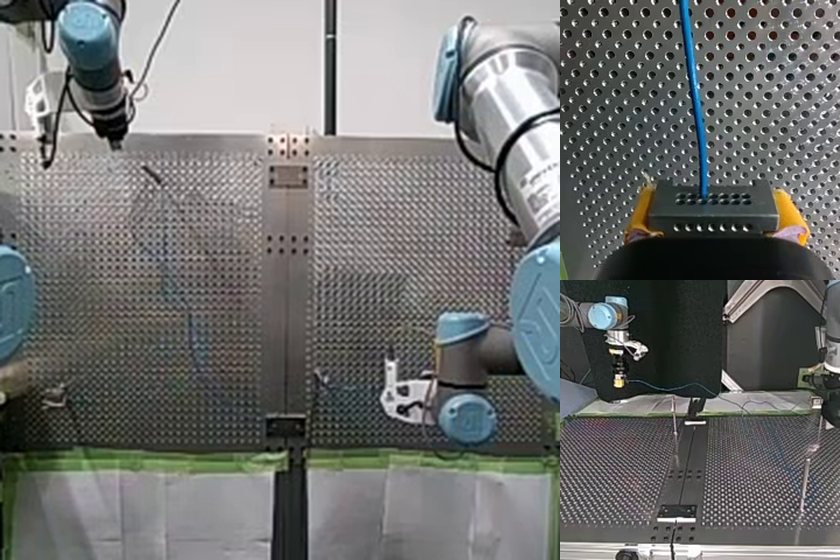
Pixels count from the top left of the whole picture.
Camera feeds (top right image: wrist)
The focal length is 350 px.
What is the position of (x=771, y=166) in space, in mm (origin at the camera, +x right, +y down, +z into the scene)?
(83, 30, 405)

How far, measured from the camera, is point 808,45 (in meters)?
0.336

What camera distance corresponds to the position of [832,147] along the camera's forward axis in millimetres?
385

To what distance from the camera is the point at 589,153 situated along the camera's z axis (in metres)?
0.420

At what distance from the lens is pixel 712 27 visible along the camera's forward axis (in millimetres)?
336

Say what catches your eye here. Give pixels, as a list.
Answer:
- dark grey perforated connector block (713, 204)

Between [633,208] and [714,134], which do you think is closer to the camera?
[714,134]

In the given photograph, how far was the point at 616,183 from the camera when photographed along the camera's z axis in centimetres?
44.2

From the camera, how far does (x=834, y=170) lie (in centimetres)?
39.9

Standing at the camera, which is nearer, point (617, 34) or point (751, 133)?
point (617, 34)

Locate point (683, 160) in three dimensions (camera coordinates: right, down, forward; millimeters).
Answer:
(-20, 24, 412)

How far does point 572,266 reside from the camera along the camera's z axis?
524 millimetres

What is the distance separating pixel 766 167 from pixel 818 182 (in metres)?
0.065

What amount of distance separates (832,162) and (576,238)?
1.164 feet

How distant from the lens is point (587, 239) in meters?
0.493

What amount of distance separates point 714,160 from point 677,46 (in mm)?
136

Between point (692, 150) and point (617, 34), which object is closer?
point (617, 34)

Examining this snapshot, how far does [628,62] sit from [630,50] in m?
0.012
